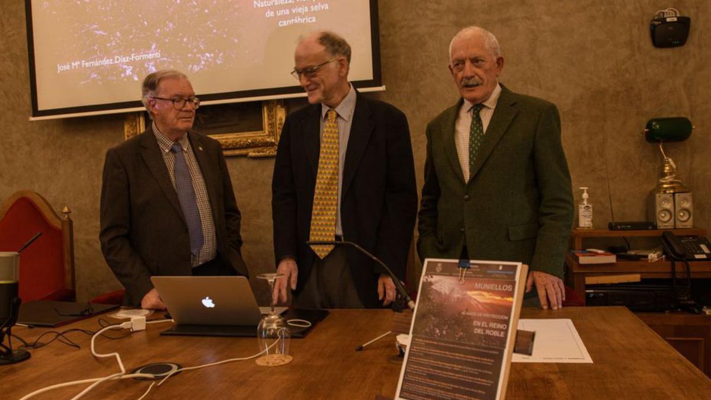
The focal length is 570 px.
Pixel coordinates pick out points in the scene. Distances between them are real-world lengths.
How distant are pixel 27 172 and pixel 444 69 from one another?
287cm

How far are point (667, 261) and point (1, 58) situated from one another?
426cm

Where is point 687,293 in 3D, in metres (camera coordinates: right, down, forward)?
(1.58, 0.45, 2.72)

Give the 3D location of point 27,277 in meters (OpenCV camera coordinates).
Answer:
(-1.76, 0.41, 3.06)

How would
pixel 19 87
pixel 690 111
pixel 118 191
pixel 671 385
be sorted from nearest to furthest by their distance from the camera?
pixel 671 385
pixel 118 191
pixel 690 111
pixel 19 87

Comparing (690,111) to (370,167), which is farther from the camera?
(690,111)

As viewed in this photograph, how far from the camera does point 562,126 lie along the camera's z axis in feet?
10.3

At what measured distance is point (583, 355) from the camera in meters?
1.24

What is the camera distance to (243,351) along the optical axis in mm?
1404

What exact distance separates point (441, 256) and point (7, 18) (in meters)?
3.51

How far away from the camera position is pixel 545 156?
1959 mm

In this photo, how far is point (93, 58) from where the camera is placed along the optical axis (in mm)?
3633

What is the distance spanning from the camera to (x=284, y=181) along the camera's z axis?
2.31 meters

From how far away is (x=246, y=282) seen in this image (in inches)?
58.3

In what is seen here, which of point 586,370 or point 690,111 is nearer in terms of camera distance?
point 586,370

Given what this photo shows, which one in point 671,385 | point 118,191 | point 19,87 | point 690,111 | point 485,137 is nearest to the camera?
point 671,385

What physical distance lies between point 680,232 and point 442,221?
1469 millimetres

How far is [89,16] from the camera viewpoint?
11.9 feet

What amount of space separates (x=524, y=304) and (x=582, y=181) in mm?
1448

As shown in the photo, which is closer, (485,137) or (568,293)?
(485,137)

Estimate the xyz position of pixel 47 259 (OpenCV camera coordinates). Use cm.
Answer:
(-165, 32, 305)

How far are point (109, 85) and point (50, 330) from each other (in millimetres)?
2279

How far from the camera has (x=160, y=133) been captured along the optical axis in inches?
98.8
